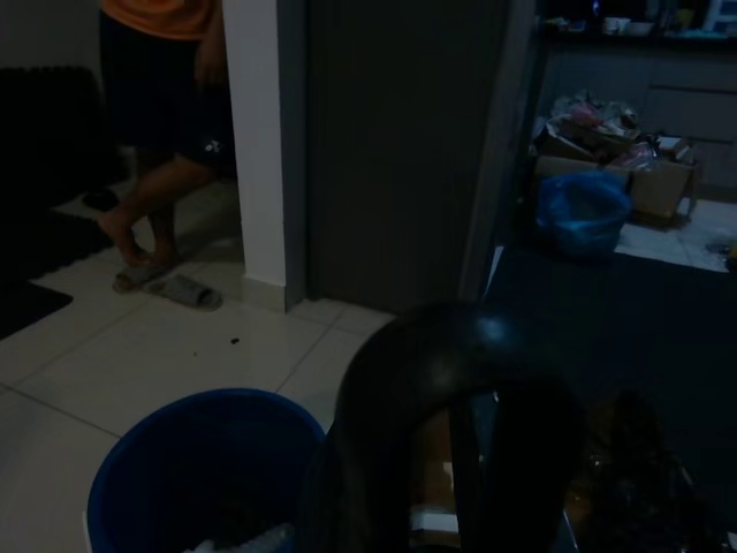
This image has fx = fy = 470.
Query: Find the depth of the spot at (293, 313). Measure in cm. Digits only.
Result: 137.1
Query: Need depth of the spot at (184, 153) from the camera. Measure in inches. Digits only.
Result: 48.6
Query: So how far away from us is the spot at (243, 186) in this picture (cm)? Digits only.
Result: 122.2
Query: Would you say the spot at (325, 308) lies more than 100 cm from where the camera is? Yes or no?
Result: Yes
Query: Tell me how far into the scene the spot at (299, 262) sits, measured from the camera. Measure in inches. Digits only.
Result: 53.7
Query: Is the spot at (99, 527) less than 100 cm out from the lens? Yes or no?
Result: Yes
